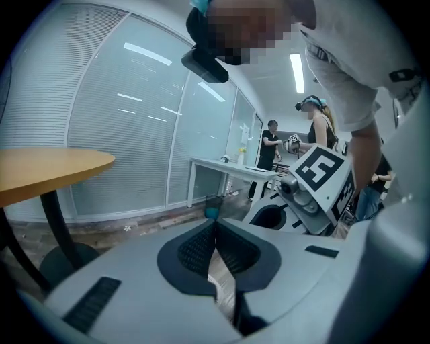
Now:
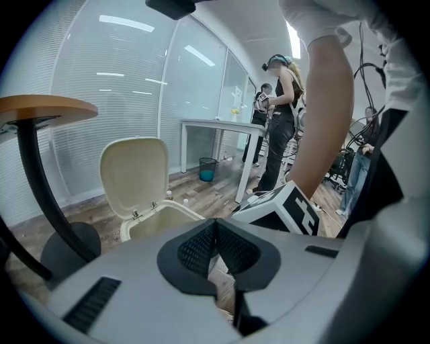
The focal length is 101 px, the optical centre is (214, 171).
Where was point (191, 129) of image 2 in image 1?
[200, 167]
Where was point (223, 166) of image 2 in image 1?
[228, 202]
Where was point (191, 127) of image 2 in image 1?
[200, 166]
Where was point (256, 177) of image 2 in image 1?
hidden
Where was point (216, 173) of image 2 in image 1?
[221, 210]
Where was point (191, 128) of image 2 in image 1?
[200, 167]
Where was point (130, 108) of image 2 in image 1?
[145, 145]
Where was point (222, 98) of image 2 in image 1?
[231, 135]
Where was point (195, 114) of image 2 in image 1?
[205, 152]
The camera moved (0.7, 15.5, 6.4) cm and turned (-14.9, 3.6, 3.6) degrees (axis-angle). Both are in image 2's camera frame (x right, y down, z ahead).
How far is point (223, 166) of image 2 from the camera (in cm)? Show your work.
Match in image 1: (228, 202)
Lens distortion: small
Corrected for the turn = (228, 202) rotated by (14.9, -3.6, -3.6) degrees = (222, 174)
Disparity in y = 174 - 166 = 8 px, too small to triangulate
Estimated depth ≈ 182.0 cm
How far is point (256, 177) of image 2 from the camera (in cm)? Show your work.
Match in image 1: hidden, so can't triangulate
Estimated depth ≈ 169.6 cm
